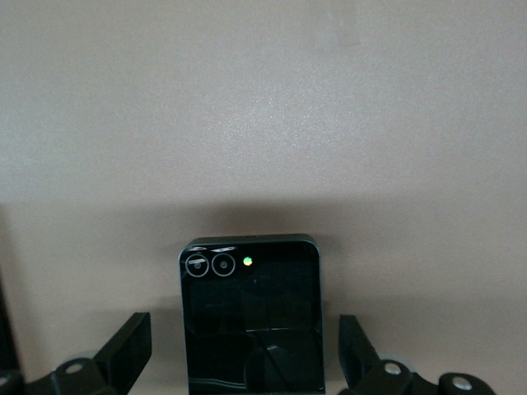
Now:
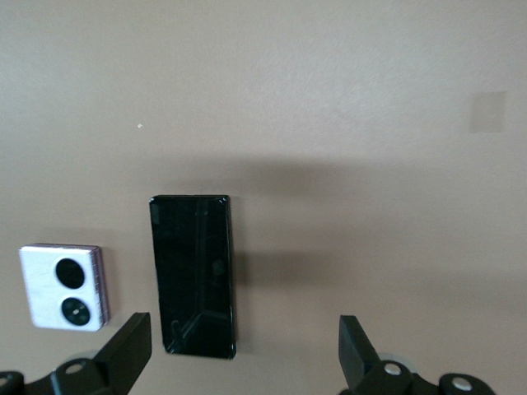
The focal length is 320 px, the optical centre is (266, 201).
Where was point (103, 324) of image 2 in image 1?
out of view
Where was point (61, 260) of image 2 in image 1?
out of view
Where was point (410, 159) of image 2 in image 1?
[241, 106]
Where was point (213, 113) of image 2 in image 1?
out of view
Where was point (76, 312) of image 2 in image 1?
out of view
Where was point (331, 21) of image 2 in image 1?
out of view
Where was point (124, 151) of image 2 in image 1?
out of view
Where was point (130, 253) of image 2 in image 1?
out of view
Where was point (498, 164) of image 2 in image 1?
[368, 96]
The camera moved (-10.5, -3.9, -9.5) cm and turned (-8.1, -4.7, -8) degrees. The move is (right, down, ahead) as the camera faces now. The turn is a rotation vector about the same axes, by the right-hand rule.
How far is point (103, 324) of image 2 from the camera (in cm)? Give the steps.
Same point in image 1: out of view, so can't triangulate
Estimated depth ≈ 31.7 cm
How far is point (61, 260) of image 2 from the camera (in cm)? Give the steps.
Same point in image 1: out of view, so can't triangulate
Estimated depth ≈ 29.9 cm
